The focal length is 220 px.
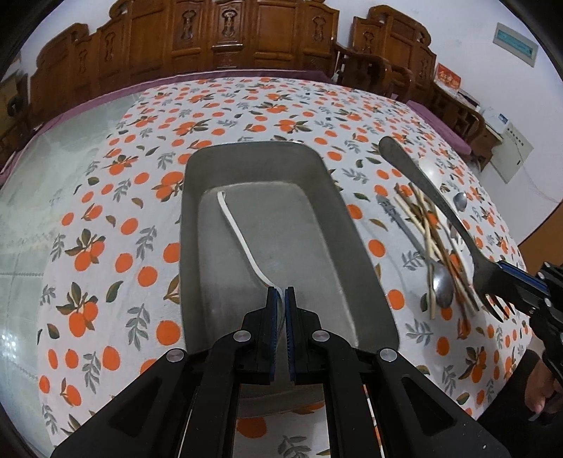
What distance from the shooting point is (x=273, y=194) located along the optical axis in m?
0.226

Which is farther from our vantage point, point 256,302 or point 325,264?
point 325,264

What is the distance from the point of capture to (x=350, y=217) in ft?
0.511

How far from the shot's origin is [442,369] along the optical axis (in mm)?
143

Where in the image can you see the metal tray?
(334, 226)

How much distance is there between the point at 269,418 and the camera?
0.118m

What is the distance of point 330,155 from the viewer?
28.7 centimetres

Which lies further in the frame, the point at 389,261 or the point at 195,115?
the point at 195,115

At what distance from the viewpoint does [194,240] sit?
173mm

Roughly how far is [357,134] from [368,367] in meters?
0.380

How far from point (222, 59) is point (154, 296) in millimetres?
1206

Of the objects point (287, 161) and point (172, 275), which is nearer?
point (172, 275)

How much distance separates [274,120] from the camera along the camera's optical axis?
0.325 m

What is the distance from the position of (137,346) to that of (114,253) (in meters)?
0.094

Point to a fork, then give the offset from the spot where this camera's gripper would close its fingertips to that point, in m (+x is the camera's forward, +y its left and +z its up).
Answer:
[243, 243], offset (0.056, 0.033, 0.032)

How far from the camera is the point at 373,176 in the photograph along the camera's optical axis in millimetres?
277

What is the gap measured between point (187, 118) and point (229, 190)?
0.697 feet

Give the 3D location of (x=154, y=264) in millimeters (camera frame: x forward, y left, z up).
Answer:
(170, 113, -22)

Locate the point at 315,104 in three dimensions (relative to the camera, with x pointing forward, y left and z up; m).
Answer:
(0.393, -0.073, 0.287)
